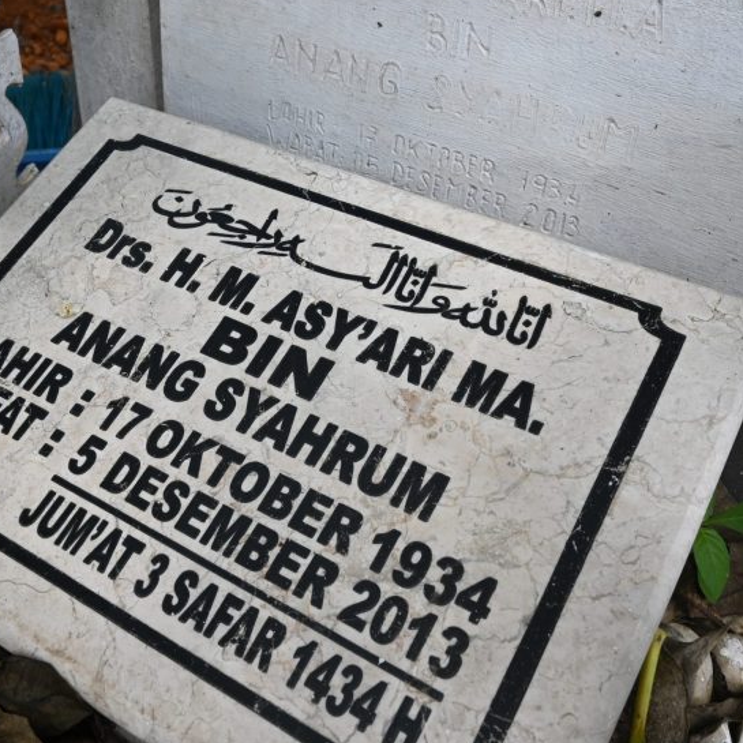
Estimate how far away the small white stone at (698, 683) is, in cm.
42.4
